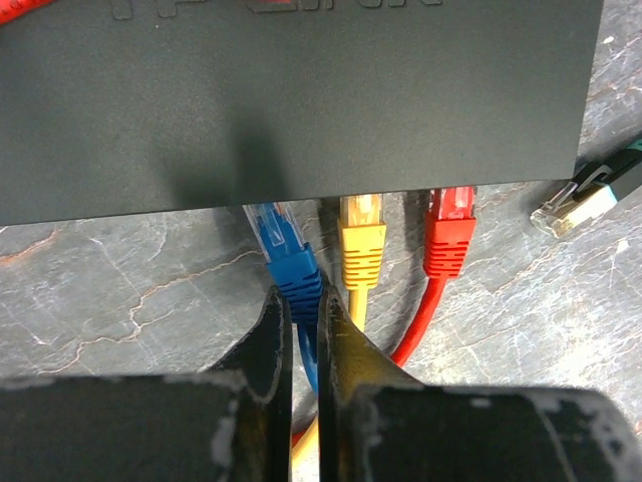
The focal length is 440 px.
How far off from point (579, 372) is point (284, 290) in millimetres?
138

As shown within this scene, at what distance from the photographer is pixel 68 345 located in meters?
0.149

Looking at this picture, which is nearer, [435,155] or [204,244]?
[435,155]

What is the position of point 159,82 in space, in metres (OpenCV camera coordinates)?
(-0.037, -0.036, 0.099)

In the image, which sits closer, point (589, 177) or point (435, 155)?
point (435, 155)

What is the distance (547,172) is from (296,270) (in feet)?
0.240

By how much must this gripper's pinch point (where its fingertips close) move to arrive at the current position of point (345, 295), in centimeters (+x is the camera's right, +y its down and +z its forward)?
(1.3, 0.0, 0.3)

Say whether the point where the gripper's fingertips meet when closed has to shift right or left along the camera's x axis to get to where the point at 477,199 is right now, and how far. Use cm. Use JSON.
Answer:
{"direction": "right", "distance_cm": 5.7}

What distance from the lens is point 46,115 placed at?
0.324 feet

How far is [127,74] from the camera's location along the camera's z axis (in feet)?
0.320

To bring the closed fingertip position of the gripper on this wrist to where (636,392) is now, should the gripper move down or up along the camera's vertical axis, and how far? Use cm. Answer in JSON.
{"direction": "down", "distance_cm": 4.8}

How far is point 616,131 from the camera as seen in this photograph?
0.145m

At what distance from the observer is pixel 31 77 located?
0.313 feet

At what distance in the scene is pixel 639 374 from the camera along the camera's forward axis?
0.617 feet

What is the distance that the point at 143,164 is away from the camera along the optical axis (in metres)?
0.105

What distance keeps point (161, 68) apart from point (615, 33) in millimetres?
133

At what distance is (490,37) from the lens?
10.2 cm

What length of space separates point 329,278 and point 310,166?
0.053 meters

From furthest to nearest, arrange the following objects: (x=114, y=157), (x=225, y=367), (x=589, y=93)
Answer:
(x=589, y=93) > (x=114, y=157) > (x=225, y=367)

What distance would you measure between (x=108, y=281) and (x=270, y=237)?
6.0cm

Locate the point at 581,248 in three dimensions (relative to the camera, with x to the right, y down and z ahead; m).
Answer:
(0.096, 0.003, 0.160)

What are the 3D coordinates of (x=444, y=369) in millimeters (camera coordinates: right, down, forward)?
(49, 51, 173)

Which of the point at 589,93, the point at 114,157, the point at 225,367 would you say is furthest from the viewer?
the point at 589,93

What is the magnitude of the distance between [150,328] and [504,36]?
138 millimetres

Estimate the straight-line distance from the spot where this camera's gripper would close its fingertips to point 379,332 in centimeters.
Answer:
3.3

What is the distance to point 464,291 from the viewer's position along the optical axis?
0.527 ft
